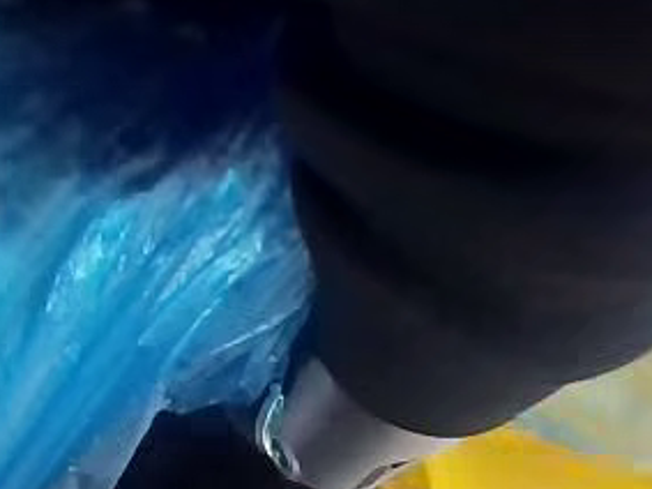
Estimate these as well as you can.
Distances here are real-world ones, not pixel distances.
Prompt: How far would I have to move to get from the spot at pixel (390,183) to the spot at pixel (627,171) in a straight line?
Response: 2.1 cm

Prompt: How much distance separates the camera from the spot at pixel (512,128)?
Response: 6.7 cm

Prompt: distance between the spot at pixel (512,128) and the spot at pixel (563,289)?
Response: 1.9 cm

